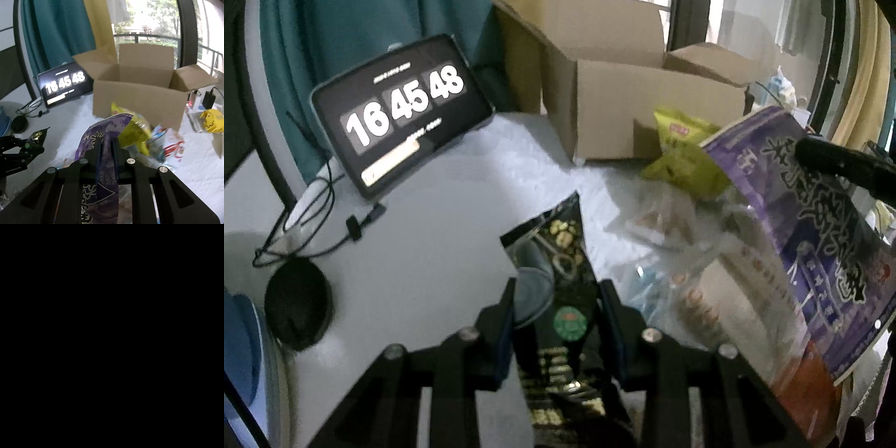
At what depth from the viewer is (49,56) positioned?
44.3 centimetres

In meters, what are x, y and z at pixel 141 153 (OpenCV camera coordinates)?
(0.069, 0.094, 0.221)

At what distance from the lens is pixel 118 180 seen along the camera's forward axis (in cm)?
6.1

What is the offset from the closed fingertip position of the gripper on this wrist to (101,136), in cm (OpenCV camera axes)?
(-0.6, -0.9, -0.7)

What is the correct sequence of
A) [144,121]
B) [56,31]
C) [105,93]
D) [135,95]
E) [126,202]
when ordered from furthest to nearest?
[56,31] → [105,93] → [135,95] → [144,121] → [126,202]

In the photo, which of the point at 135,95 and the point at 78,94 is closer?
the point at 135,95

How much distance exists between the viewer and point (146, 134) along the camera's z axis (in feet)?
0.573

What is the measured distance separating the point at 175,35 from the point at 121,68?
1.680 m

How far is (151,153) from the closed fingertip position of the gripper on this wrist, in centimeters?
11.8

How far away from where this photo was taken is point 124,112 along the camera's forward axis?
22.3 centimetres

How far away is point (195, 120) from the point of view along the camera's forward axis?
0.925 ft

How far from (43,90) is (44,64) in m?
0.217

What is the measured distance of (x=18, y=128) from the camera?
0.933ft

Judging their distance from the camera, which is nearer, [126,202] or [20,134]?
[126,202]

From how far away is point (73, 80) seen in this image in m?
0.453

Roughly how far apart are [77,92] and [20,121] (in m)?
0.291

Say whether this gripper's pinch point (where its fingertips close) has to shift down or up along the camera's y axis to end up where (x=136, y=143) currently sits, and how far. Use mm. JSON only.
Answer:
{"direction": "down", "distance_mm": 22}

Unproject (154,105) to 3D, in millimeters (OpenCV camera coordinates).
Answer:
(106, -17, 251)

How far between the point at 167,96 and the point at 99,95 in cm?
18.1

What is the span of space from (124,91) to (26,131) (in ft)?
1.272

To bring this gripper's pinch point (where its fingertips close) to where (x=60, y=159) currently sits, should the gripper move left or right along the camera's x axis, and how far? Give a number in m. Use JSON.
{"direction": "left", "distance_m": 0.127}

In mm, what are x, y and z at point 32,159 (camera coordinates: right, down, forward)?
(-160, 97, 154)

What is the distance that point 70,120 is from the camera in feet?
1.160

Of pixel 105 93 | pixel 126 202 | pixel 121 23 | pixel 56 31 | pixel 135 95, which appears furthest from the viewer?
pixel 121 23

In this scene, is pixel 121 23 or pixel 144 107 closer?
pixel 144 107

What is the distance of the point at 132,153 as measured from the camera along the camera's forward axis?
8.98 inches

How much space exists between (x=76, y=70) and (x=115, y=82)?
28.3cm
